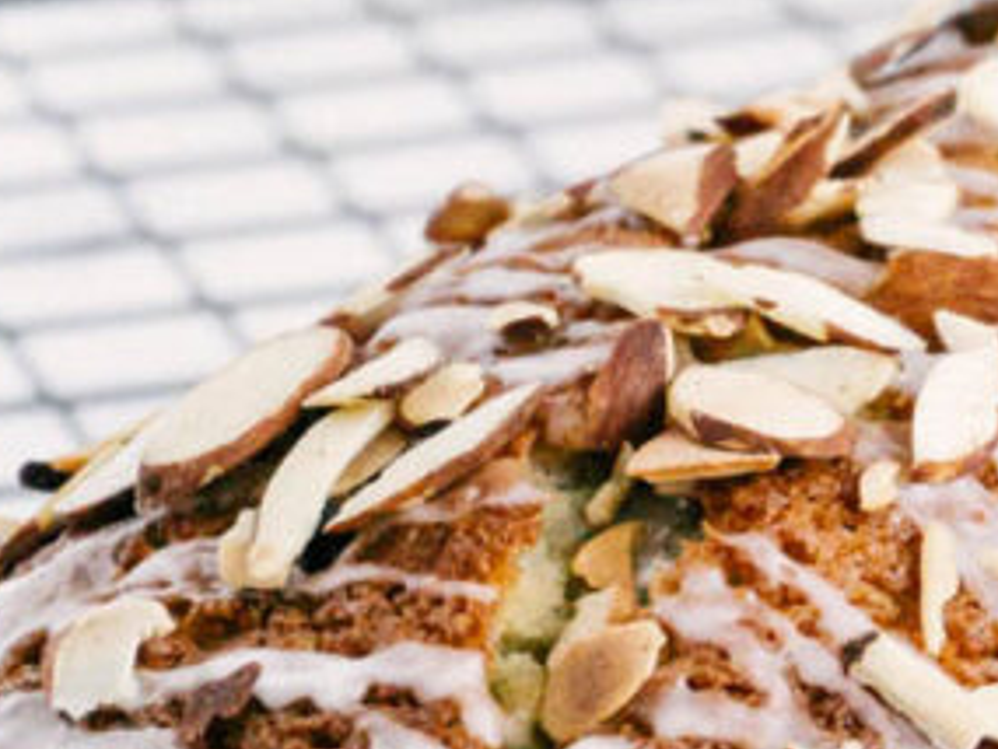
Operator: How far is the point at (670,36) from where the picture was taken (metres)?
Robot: Roughly 0.927 metres.
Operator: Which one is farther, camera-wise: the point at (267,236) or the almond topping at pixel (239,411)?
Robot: The point at (267,236).
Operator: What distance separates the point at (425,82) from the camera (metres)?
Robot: Roughly 0.908 metres.
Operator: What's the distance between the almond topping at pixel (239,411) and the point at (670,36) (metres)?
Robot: Roughly 0.324 metres.
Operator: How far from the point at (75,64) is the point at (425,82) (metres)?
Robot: Roughly 0.056 metres.
